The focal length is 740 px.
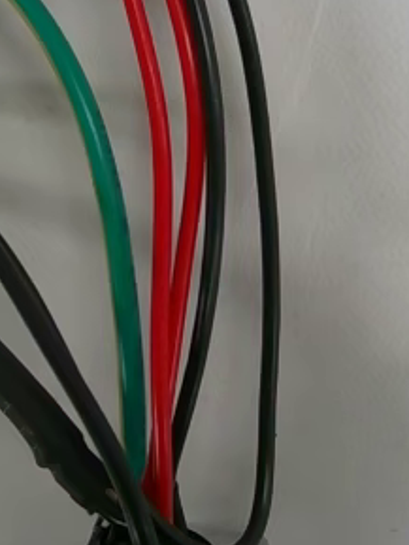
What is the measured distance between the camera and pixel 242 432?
11.5cm

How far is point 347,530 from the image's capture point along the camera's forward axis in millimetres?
114

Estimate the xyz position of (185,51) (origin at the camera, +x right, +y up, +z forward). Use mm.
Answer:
(-3, 30, 101)

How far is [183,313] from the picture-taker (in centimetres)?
10.6

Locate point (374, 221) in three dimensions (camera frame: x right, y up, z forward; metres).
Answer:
(0.024, 0.007, 0.107)

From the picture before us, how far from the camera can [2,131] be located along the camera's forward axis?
0.116 metres

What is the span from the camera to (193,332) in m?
0.109

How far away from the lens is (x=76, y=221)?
0.115 metres

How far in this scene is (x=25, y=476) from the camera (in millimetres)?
123

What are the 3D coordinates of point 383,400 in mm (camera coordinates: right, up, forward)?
(26, -19, 110)

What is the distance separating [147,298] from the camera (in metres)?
0.116

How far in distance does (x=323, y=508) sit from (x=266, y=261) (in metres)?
0.040

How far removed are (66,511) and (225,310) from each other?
4.4 centimetres

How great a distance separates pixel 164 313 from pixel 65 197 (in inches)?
1.03

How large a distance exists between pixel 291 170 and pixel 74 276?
0.123ft

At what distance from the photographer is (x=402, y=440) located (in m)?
0.111

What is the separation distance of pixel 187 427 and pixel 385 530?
0.113ft

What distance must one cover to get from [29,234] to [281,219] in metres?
0.040
